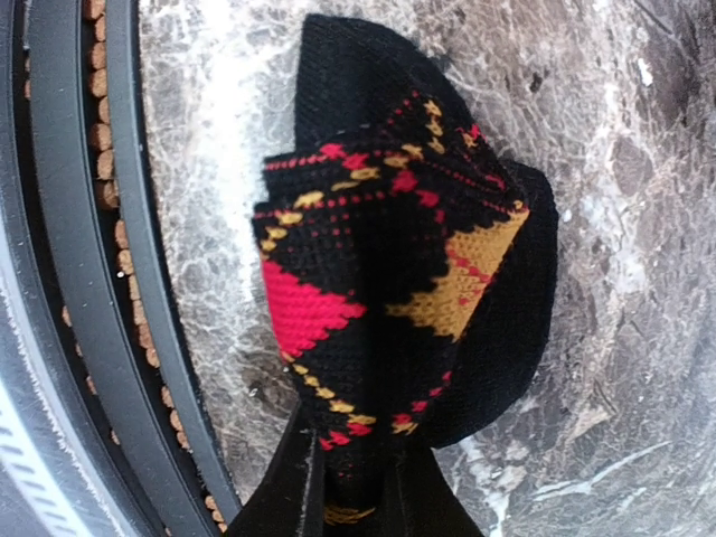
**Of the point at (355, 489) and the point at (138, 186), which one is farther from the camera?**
The point at (138, 186)

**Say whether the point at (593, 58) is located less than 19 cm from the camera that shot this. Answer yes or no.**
Yes

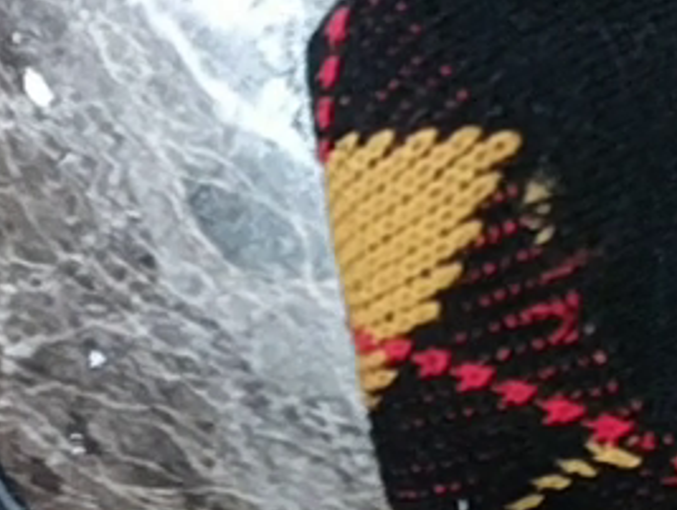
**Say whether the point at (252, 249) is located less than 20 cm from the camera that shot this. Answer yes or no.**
Yes

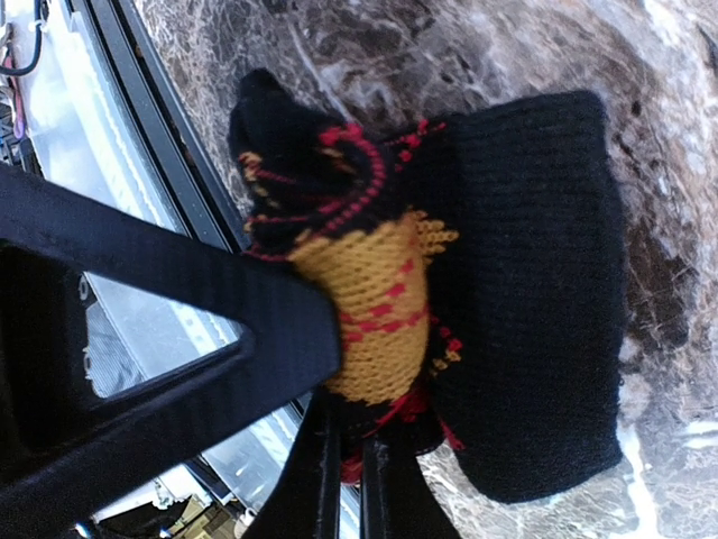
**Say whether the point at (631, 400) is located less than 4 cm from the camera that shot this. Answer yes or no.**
No

